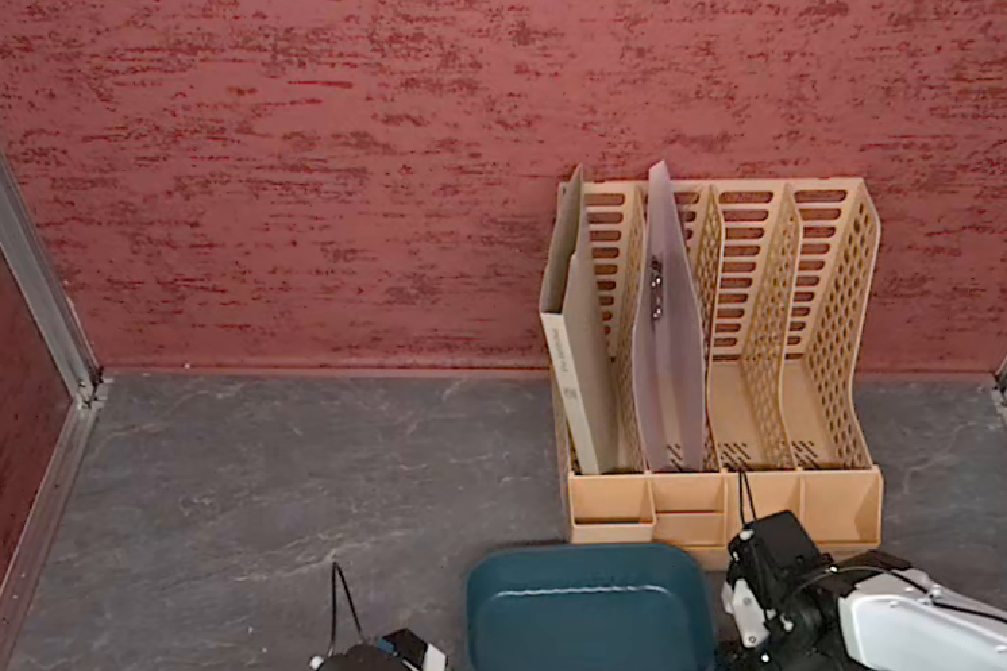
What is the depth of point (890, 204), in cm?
107.2
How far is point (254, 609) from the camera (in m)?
1.024
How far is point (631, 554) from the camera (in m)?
0.993
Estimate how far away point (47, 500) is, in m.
1.166
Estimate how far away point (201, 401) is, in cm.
120.4
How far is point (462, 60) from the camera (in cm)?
94.3
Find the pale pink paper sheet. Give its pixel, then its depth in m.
(668, 400), 1.201 m
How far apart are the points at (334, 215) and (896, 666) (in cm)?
75.2
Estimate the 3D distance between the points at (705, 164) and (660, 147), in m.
0.050
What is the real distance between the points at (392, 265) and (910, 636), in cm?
73.5
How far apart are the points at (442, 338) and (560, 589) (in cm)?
37.9
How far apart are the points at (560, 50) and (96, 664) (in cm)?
75.5
